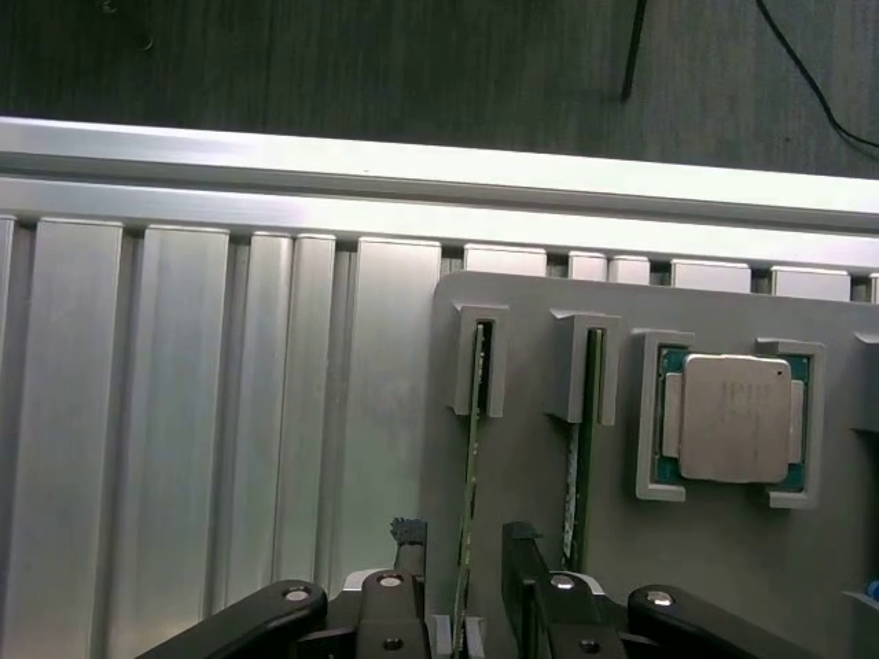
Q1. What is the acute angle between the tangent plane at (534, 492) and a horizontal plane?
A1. 2°

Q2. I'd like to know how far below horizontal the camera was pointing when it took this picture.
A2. 87°

